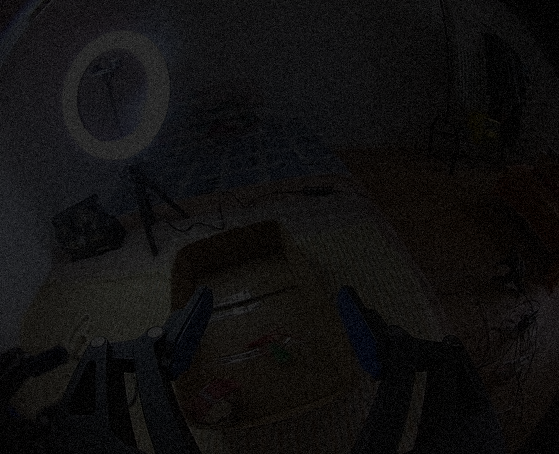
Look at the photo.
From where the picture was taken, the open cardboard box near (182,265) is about 11.9 in away.
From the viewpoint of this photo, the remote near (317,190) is 19.5 in away.
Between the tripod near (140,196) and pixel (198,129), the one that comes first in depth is the tripod near (140,196).
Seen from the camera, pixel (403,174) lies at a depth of 46.9 in.
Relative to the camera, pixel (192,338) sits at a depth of 3.2 in.
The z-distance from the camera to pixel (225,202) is 20.5 in.
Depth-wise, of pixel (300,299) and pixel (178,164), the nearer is pixel (300,299).
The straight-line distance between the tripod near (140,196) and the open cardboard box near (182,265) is 8.1 in.
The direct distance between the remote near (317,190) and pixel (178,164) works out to 27.1 in.
